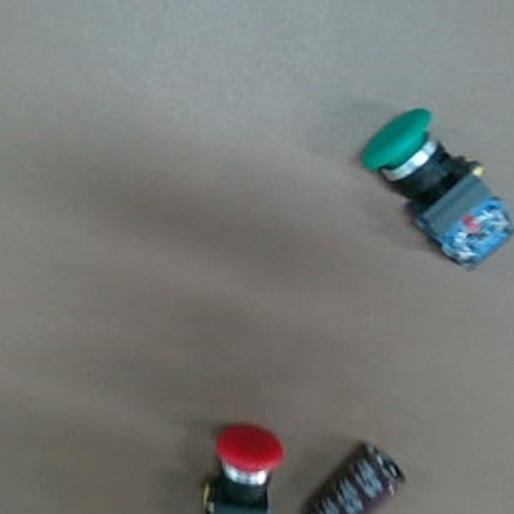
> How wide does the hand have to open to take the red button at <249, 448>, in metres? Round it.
Roughly 0.04 metres.
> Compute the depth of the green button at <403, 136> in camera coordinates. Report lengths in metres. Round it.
Roughly 0.29 metres.
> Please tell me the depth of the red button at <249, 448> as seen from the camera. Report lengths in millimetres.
Roughly 362 millimetres.
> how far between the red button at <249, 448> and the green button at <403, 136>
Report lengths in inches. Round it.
Roughly 7 inches.
